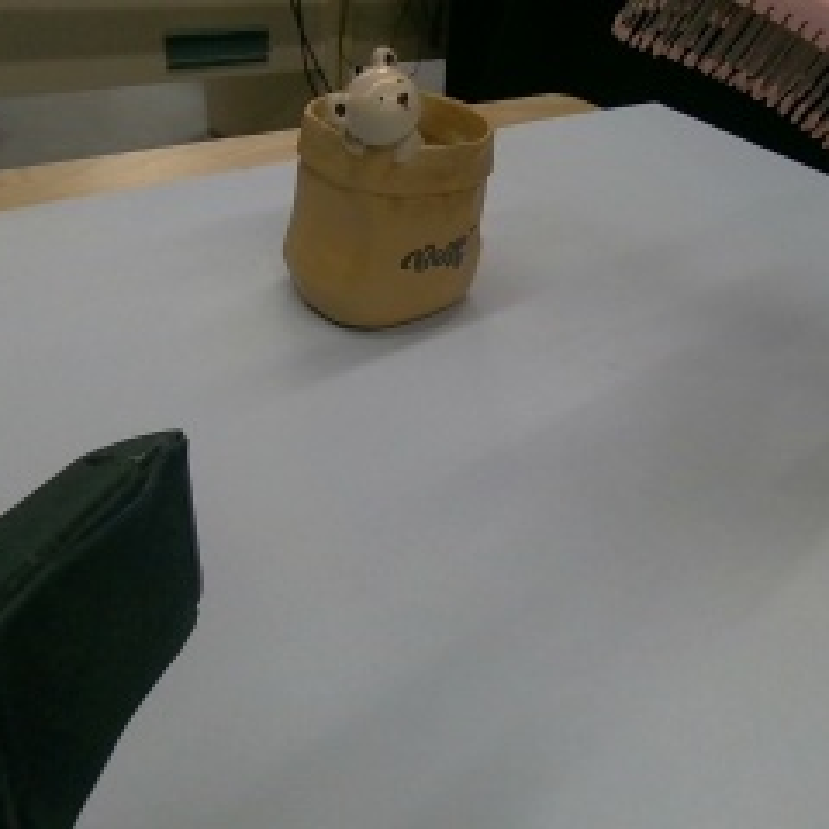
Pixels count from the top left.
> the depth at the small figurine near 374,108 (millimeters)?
253 millimeters
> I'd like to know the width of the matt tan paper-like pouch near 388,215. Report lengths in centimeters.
7.4 centimeters
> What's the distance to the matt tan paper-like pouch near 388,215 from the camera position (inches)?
11.2 inches
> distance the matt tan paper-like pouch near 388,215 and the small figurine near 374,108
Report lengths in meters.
0.042 meters
